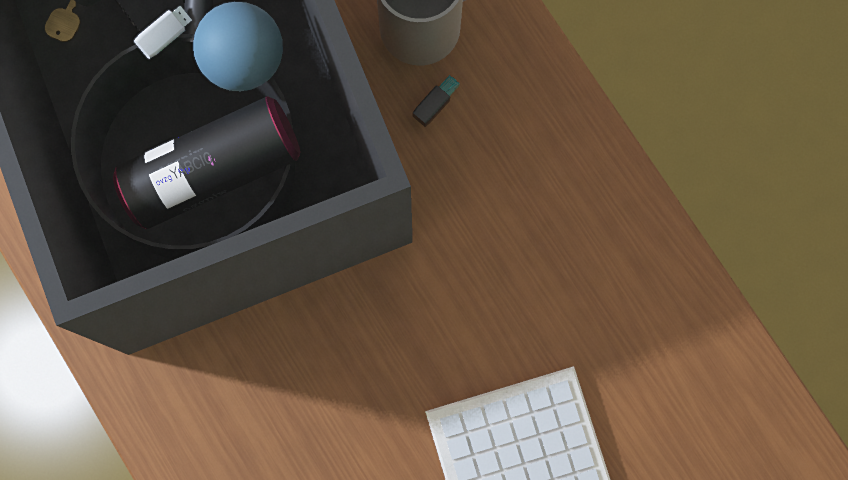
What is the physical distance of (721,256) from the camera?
1916mm

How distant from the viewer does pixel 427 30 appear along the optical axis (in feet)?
3.441

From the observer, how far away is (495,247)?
110.8 centimetres

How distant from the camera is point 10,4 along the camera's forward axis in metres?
1.113

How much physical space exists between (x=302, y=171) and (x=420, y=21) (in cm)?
17.8

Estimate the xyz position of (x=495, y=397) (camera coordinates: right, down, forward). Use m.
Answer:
(0.060, 0.131, 1.071)

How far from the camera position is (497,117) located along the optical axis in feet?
3.702

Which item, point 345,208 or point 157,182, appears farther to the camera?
point 157,182

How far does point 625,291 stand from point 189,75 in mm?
415

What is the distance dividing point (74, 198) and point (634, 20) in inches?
45.42

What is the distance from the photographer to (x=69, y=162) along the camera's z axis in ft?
3.593

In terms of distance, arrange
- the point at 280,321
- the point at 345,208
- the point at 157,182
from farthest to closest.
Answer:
the point at 280,321 → the point at 157,182 → the point at 345,208

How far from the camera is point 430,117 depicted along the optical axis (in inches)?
43.84

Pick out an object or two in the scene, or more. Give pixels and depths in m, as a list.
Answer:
- plug (162, 32): 0.988 m
- ball (238, 46): 0.935 m

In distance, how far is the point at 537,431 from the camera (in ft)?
3.496

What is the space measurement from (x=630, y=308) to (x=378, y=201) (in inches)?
11.88

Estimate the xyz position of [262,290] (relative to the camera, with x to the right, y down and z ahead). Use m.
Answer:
(-0.132, 0.041, 1.048)

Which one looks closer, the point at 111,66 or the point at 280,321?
the point at 111,66
